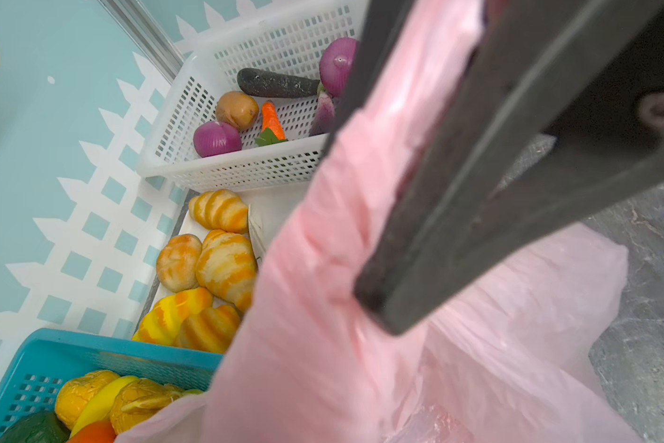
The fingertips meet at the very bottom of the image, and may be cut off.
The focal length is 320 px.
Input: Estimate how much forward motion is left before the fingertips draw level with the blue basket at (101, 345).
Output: approximately 196 millimetres
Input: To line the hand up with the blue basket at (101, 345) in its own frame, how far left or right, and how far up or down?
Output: left: 230 millimetres and down: 139 millimetres
